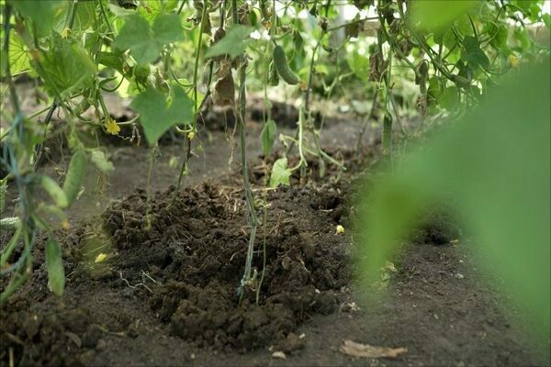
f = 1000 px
how wide the small cucumber at pixel column 75, row 175 is?
For the small cucumber at pixel column 75, row 175, the width is 0.03 m.
If you stretched a string from the dry brown leaf at pixel column 369, row 350 straight to the large green leaf at pixel column 148, row 36, how long would it be?
Measured point to point, the dry brown leaf at pixel column 369, row 350 and the large green leaf at pixel column 148, row 36 are 0.67 m apart.
The dry brown leaf at pixel column 369, row 350 length?
Tip to tip, the dry brown leaf at pixel column 369, row 350 measures about 0.12 m.
Looking at this picture, how long is the small cucumber at pixel column 75, row 175?
Measured along its longest side, the small cucumber at pixel column 75, row 175 is about 0.10 m.
